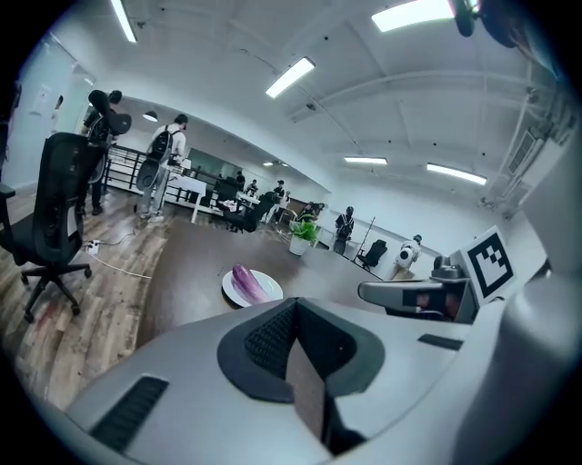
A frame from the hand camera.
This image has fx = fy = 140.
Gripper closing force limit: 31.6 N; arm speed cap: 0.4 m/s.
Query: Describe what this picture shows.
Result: A robot gripper's wide-angle camera looks over a table with a plate of food and a potted plant, in a large room with people, office chairs and ceiling lights.
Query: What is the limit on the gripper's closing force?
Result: The gripper's closing force limit is 31.6 N.
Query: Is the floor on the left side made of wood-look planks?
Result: Yes, the floor there has a wood-plank look.
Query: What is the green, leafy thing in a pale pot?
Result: It is a potted plant.
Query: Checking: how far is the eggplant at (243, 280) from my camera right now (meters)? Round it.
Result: About 0.3 m.
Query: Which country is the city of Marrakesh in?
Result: Marrakesh is in Morocco.
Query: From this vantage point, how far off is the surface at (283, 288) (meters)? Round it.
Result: About 0.4 m.
